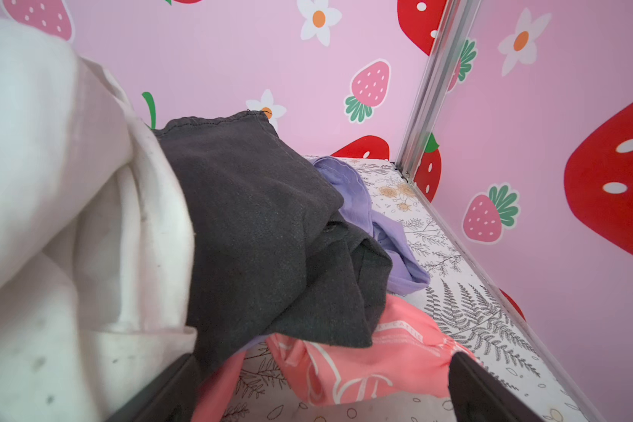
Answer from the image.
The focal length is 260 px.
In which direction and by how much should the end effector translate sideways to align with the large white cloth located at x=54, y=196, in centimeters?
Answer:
left: 6.6 centimeters
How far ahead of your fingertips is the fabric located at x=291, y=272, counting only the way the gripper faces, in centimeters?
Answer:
4.6 centimeters
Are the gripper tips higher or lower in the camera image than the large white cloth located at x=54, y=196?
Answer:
lower
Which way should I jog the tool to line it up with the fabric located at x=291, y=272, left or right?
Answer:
left
